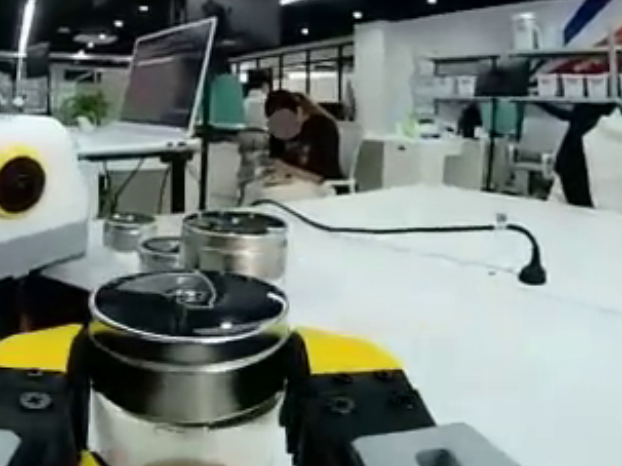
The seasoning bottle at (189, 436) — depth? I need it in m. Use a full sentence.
In camera coordinates, the seasoning bottle at (189, 436) has a depth of 0.10 m.
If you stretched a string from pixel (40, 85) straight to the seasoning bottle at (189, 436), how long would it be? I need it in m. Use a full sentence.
The distance from pixel (40, 85) to the seasoning bottle at (189, 436) is 4.71 m.
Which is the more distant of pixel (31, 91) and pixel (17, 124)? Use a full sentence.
Given pixel (31, 91) and pixel (17, 124), the farther one from the lens is pixel (31, 91).
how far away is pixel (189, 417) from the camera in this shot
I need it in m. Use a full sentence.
The depth of pixel (189, 417) is 0.09 m.
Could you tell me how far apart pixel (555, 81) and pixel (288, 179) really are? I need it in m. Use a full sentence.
distance from pixel (555, 81) to pixel (288, 179) is roughly 3.97 m
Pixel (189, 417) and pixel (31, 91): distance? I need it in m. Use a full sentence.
In the real scene, pixel (189, 417) and pixel (31, 91) are separated by 4.80 m, point to point.
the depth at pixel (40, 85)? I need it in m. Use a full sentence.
From the lens, pixel (40, 85) is about 3.62 m away.
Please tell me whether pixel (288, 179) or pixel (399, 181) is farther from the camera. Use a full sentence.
Out of pixel (288, 179) and pixel (399, 181), the one further from the camera is pixel (399, 181).
